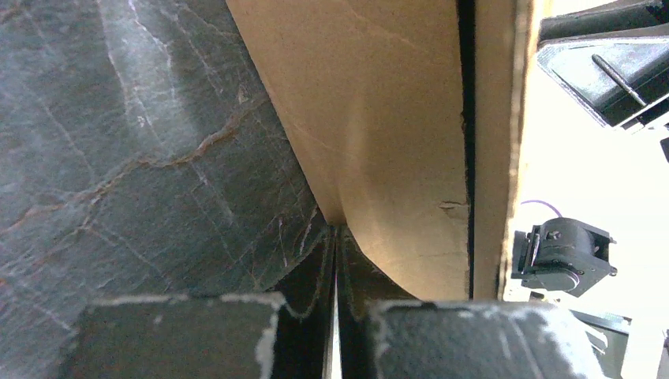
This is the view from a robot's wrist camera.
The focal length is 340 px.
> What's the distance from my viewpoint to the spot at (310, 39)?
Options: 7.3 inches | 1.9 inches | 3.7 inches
3.7 inches
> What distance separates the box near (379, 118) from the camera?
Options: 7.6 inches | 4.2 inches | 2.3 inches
4.2 inches
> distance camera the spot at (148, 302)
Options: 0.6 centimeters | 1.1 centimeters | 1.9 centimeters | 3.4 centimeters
3.4 centimeters
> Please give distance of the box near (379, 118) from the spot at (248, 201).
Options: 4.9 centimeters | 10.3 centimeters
4.9 centimeters
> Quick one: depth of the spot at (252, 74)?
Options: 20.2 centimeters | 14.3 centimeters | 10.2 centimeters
10.2 centimeters
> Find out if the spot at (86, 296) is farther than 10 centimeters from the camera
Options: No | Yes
No
